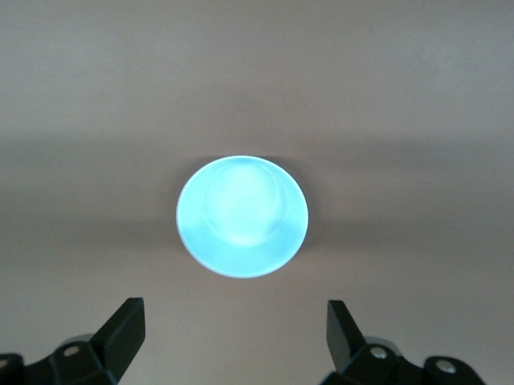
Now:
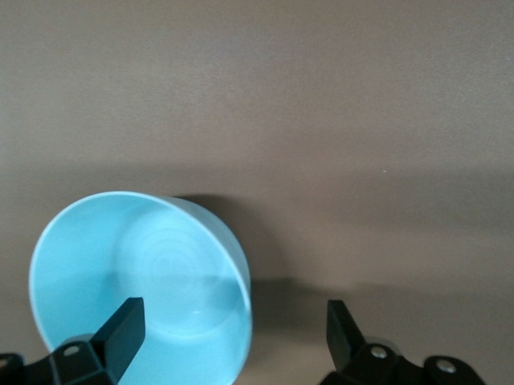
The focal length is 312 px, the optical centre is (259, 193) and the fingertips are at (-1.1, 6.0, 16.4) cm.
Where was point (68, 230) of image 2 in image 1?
[195, 183]
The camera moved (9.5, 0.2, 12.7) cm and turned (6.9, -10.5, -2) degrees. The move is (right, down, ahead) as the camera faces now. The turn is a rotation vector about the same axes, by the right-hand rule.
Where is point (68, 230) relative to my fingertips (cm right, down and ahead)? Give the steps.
Same point in image 1: (195, 183)
Lens distortion: small
Without the rotation = (195, 183) rotated by (-6.9, 10.5, 2) degrees = (253, 219)
Parallax in x = 253 − 68 = 185 px
Pixels from centre = 253 − 259 = -6 px
Depth = (focal length × move right − pixels from centre × move ahead) ÷ parallax = (312 × 9.5 − (-6) × 12.7) ÷ 185 = (2964 − (-76.2)) ÷ 185 = 3040.2 ÷ 185 = 16.4 cm
Right of the camera = (x − centre x) × depth ÷ focal length = (68 − 259) × 16.4 ÷ 312 = -10.0 cm
Down from the camera = (y − centre y) × depth ÷ focal length = (230 − 193) × 16.4 ÷ 312 = 1.9 cm
From the fingertips = (right, down, depth) − fingertips = (-10.0, 1.9, 16.4) − (-1.1, 6.0, 16.4) = (-8.9, -4.1, 0.0) cm
Would closing now pinch that exact spot? no
